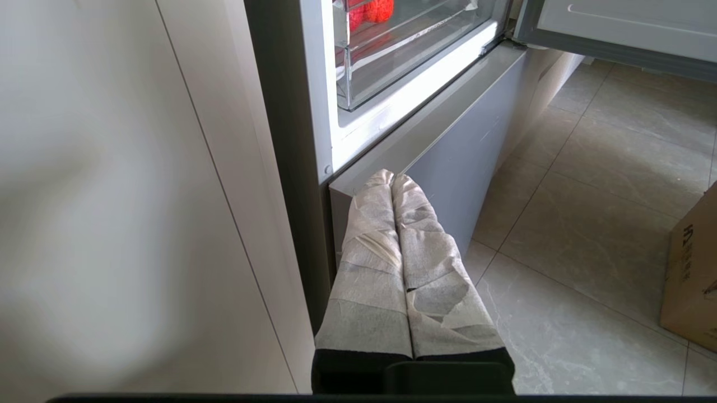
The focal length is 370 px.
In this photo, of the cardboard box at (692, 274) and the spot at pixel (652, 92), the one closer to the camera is the cardboard box at (692, 274).
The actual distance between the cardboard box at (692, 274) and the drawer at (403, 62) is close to 117.9 centimeters.
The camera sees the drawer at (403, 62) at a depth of 54.5 centimeters.
